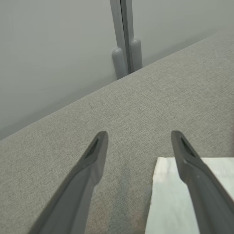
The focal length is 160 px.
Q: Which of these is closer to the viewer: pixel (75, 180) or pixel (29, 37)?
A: It's pixel (75, 180).
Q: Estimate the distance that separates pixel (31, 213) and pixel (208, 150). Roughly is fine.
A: Roughly 21 cm.
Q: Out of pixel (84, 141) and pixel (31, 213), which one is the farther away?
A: Pixel (84, 141), it's more distant.
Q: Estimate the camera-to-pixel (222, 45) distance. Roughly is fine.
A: 30 cm or so.
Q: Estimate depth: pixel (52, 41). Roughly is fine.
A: About 41 cm.
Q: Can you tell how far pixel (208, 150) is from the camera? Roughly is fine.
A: 18 cm from the camera.
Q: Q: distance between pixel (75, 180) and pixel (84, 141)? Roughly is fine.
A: Roughly 15 cm in a straight line.
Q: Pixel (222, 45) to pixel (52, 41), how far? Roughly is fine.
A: Looks like 39 cm.
